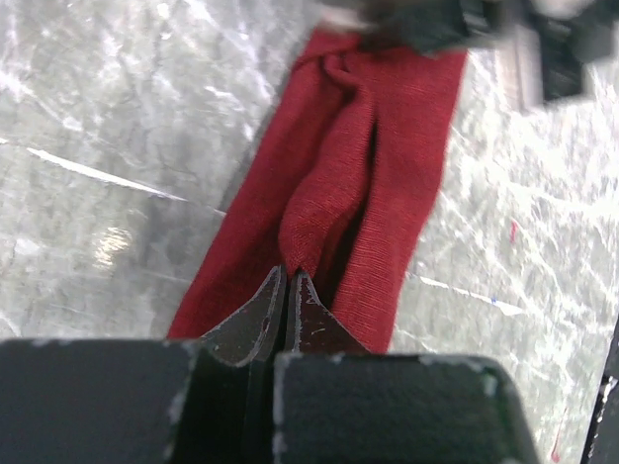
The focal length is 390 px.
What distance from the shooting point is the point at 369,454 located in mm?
29

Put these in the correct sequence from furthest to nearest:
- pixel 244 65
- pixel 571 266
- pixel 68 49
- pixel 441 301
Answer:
pixel 571 266 > pixel 441 301 > pixel 244 65 > pixel 68 49

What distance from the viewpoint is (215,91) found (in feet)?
0.595

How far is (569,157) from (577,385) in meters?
0.168

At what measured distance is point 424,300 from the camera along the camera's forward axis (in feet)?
0.757

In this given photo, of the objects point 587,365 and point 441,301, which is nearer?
point 441,301

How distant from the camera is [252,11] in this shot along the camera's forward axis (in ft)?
0.609

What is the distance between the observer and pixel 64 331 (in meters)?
0.164

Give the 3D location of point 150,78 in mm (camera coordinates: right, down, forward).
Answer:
(-71, -68, 171)

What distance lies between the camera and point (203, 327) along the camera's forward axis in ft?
0.565

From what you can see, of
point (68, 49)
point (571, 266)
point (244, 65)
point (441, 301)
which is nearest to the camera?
point (68, 49)

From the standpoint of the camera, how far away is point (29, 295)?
15.8cm

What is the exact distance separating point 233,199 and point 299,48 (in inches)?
3.28

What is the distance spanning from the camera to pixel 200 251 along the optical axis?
18.2 cm

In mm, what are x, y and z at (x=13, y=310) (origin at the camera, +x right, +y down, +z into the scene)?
(-121, 32, 156)

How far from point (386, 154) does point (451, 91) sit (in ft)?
0.184

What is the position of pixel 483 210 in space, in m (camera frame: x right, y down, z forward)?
(0.110, -0.014, 0.244)

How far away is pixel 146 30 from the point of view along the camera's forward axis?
0.169 meters

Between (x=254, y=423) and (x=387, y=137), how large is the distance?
6.45 inches

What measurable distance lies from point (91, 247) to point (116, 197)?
2.4 cm

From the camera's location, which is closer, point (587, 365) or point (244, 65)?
point (244, 65)

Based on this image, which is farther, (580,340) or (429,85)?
(580,340)

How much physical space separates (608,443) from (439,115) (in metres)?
0.296
